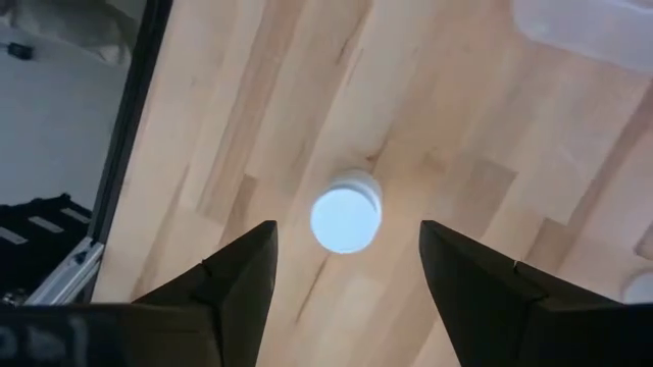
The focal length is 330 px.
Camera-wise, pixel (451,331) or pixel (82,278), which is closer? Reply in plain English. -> That's pixel (451,331).
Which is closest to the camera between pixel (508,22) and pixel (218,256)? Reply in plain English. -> The closer one is pixel (218,256).
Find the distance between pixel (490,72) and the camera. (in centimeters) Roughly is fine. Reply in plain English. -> Looks like 21 centimeters.
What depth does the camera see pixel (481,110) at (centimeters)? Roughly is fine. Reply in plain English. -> 22 centimeters from the camera.
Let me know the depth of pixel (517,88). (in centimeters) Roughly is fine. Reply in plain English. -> I'd say 21 centimeters.
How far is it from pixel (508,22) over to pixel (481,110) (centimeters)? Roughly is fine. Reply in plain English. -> I'd say 6 centimeters.
